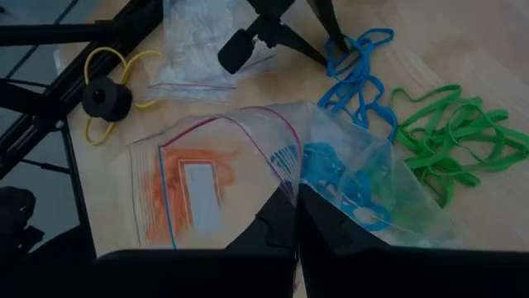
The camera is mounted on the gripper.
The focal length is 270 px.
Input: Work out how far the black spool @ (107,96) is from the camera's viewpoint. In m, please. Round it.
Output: Somewhere near 0.42 m.
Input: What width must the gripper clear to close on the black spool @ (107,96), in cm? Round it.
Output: About 7 cm, judging by the image.
